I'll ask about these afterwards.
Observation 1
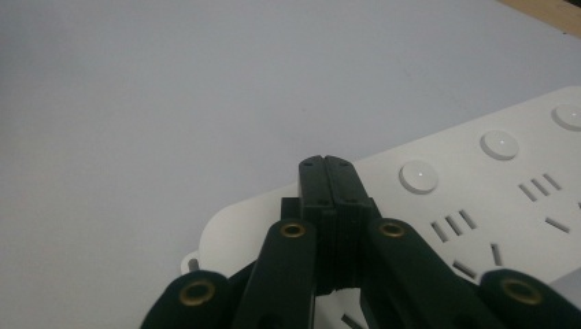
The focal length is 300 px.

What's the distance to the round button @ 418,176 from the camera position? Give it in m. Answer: Its depth is about 0.12 metres.
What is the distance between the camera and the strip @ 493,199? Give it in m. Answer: Approximately 0.11 metres.
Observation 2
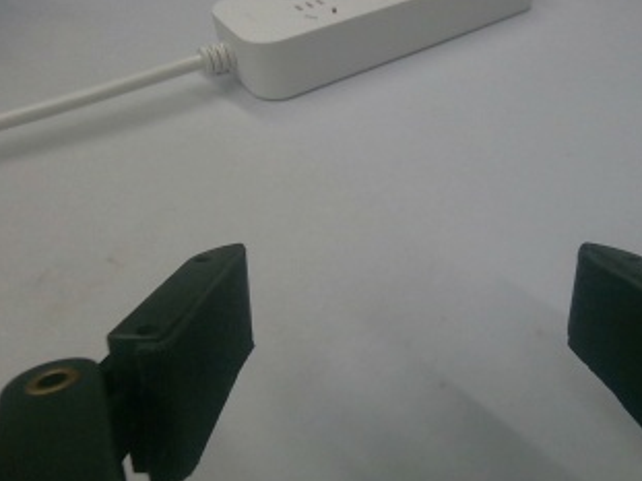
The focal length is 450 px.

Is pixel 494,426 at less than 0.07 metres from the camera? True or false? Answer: False.
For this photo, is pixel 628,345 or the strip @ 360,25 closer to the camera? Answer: The nearer one is pixel 628,345.
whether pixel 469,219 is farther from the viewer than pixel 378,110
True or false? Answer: False.
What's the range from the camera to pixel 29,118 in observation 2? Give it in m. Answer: Pixel 29,118 in observation 2 sits about 0.22 metres away.
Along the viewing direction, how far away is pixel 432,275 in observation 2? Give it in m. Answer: Its depth is about 0.15 metres.
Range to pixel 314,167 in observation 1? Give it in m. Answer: 0.09 metres or so.
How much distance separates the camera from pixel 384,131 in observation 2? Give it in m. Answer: It's roughly 0.21 metres from the lens.
